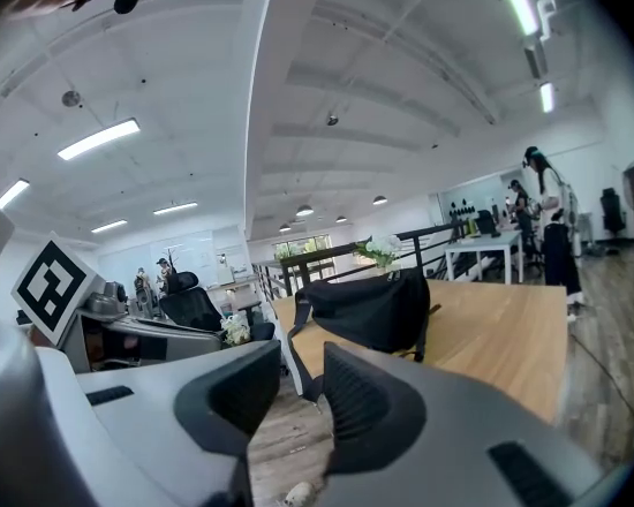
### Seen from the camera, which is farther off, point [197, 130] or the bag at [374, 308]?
Point [197, 130]

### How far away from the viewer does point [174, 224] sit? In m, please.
4.208 meters

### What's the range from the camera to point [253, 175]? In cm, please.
208.4 centimeters

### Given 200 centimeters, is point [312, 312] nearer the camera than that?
Yep

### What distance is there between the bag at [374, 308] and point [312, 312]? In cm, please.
29.5 centimeters

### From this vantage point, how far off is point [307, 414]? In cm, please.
87.2 centimeters

